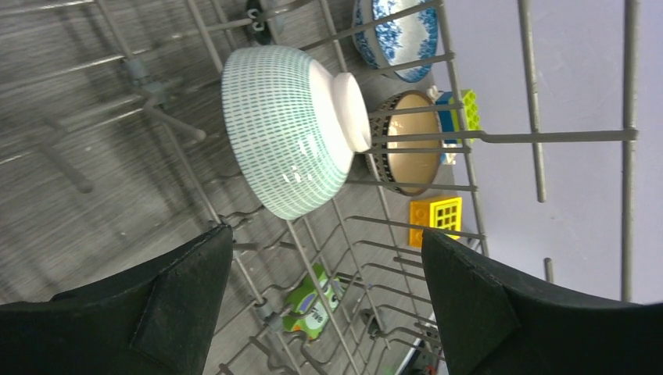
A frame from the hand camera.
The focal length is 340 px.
**Question:** Report fingertip-to-white-teal bowl at pixel (295,116) range. [millimetres] Just the number.
**Answer:** 63

**Question:** Which is the closer one to the gripper tips, the blue-and-white floral bowl at pixel (399,42) or the tan bowl at pixel (401,167)?
**Answer:** tan bowl

